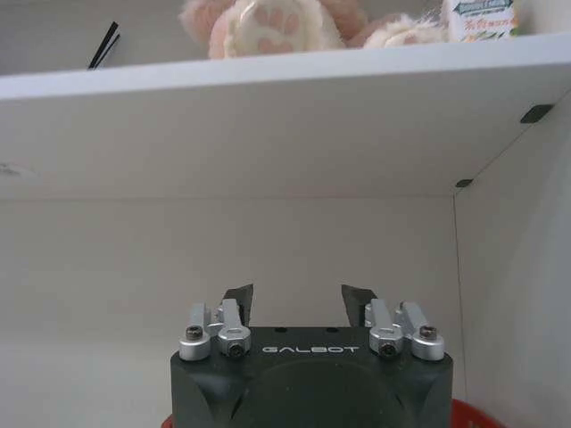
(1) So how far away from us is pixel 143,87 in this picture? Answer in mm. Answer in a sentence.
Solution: Its depth is about 186 mm.
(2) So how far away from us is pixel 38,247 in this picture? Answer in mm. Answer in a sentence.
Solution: Its depth is about 428 mm.
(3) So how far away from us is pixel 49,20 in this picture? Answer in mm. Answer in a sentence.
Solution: Its depth is about 480 mm.
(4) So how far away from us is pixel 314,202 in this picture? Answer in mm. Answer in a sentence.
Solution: Its depth is about 385 mm.
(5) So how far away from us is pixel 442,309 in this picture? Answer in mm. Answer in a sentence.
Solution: Its depth is about 345 mm.
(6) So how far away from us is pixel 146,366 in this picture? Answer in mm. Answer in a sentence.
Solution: Its depth is about 377 mm.
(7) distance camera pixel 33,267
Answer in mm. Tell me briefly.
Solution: 423 mm or so.
